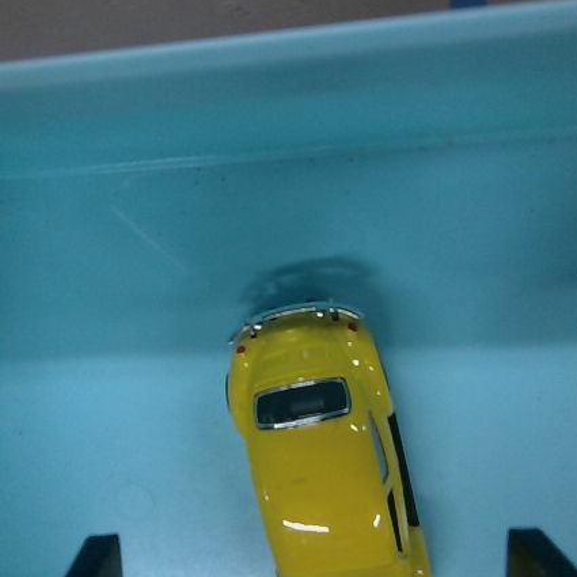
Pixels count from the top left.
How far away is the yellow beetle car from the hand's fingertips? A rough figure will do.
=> 4 cm.
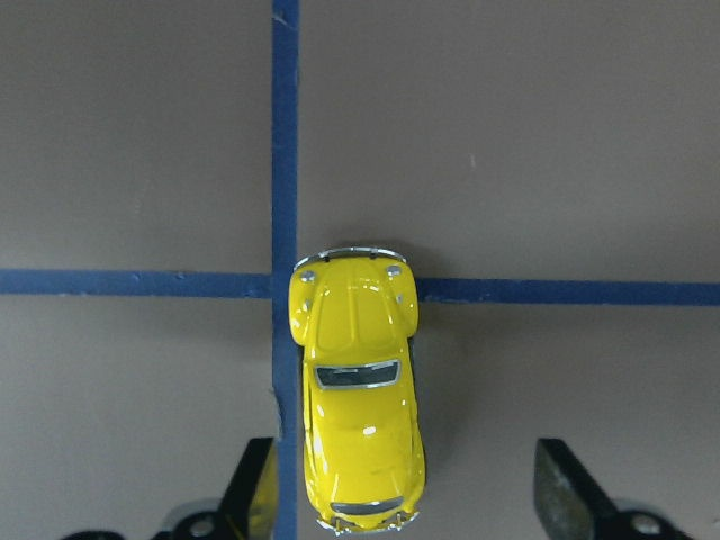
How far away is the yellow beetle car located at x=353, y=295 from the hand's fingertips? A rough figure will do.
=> 6 cm.
